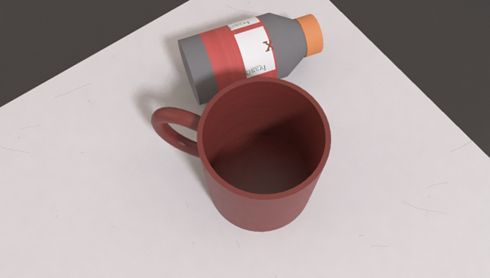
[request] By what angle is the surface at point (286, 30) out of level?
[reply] 33°
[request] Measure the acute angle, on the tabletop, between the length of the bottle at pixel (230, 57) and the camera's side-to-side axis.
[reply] 20°
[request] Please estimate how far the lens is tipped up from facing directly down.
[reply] 24°
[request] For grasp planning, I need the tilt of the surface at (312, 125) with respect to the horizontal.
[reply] 90°
